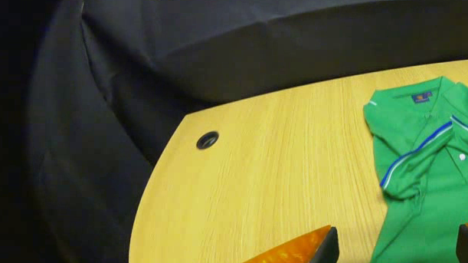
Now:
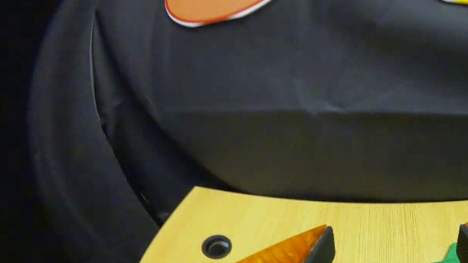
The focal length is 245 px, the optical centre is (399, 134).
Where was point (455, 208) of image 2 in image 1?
[381, 77]
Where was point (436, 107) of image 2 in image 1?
[343, 3]
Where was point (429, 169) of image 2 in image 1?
[350, 47]
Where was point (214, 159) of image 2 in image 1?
[198, 82]
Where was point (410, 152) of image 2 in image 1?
[334, 36]
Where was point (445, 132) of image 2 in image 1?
[354, 18]
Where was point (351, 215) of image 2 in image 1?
[303, 98]
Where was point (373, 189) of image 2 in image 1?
[315, 71]
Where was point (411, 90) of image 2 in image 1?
out of view
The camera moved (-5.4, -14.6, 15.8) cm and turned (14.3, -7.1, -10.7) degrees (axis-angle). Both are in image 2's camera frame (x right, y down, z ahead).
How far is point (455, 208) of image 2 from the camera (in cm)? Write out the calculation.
Match in image 1: (381, 77)
Lens distortion: too large to triangulate
Estimated depth ≈ 36.4 cm
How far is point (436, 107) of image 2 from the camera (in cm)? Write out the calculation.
Match in image 1: (343, 3)
Lens distortion: too large to triangulate
Estimated depth ≈ 30.3 cm
